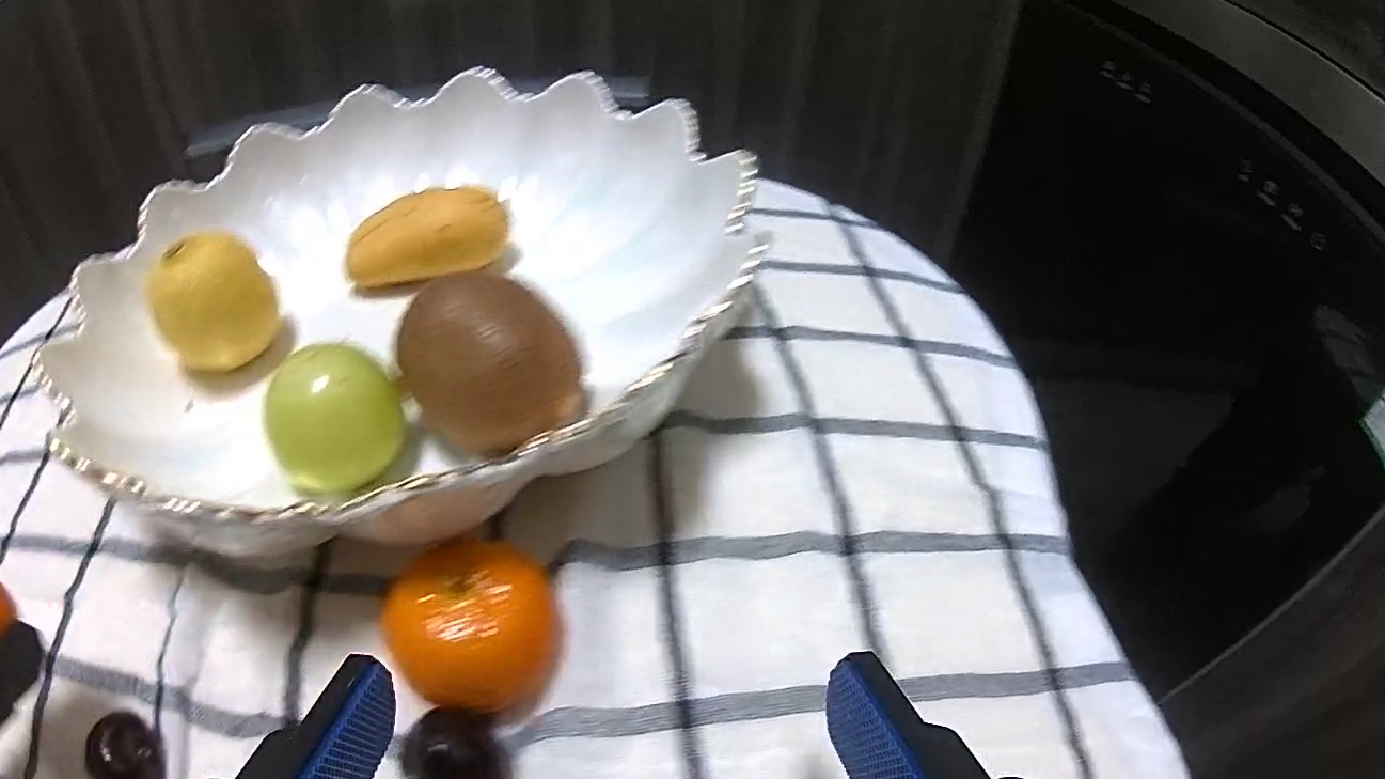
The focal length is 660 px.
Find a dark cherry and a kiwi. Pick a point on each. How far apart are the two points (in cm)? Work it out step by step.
Dark cherry: pixel (453, 756), depth ≈ 14.5 cm
Kiwi: pixel (489, 365), depth ≈ 19.1 cm
Offset across the image ≈ 10.0 cm
Depth offset = 19.1 − 14.5 = 4.6 cm
Straight-line distance = √(offset across the image² + depth offset²) = √(10.0² + 4.6²) = 11.0 cm
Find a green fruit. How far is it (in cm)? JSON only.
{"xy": [334, 414], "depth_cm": 18.8}
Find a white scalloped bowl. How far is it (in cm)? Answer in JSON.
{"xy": [631, 230], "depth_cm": 27.6}
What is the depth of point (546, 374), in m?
0.196
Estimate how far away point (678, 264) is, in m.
0.246
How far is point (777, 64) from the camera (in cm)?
60.4
